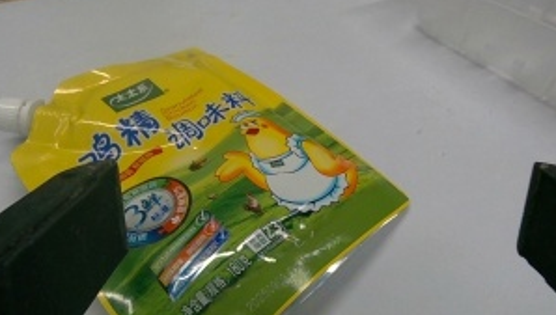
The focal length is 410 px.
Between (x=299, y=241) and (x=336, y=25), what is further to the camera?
(x=336, y=25)

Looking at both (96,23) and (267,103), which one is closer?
(267,103)

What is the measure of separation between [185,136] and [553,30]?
9.58 inches

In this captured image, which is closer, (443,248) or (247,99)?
(443,248)

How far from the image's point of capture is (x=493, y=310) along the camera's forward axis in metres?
0.181

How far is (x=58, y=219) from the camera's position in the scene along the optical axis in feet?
0.219

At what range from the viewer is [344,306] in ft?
0.591

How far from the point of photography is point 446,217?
0.708 ft

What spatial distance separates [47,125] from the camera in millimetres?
229

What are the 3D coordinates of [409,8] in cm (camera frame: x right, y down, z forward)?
(12.8, -14.5, 38.9)

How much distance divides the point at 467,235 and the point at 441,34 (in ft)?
0.651

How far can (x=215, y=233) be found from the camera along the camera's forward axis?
0.178 meters

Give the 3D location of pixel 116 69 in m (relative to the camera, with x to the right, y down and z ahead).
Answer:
(-0.108, -0.059, 0.271)

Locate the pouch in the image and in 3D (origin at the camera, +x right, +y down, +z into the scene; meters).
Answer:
(206, 198), at (-0.034, 0.019, 0.192)

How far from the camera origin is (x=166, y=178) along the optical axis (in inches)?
8.13

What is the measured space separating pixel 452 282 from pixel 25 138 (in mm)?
254

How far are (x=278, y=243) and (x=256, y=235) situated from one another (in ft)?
0.034

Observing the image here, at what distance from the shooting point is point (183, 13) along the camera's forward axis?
0.366 meters
